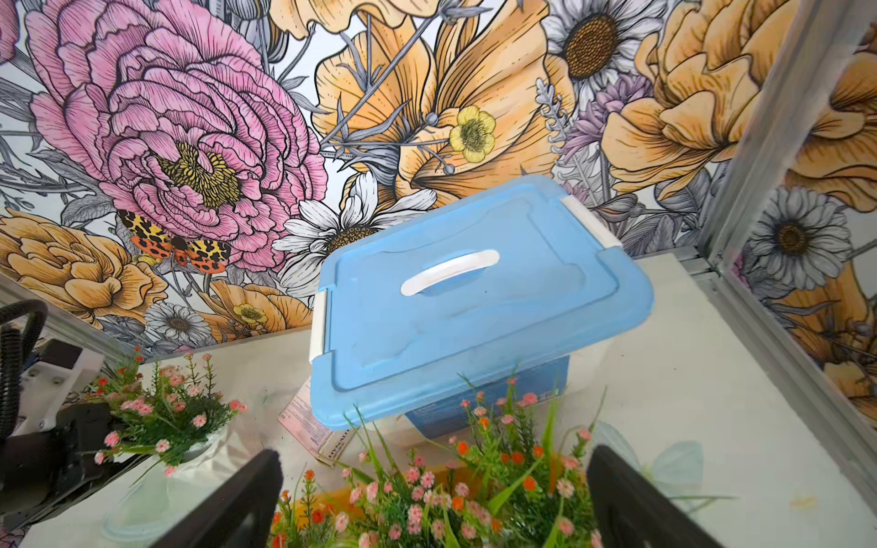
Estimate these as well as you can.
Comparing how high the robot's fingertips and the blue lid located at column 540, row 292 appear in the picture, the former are lower.
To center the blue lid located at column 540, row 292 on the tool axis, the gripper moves 0.100 m to the right and 0.044 m down.
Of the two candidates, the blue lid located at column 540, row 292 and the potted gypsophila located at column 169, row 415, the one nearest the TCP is the blue lid.
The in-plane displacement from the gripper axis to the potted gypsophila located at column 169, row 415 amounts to 0.278 m to the left and 0.171 m down.
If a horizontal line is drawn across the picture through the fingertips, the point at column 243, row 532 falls below it.
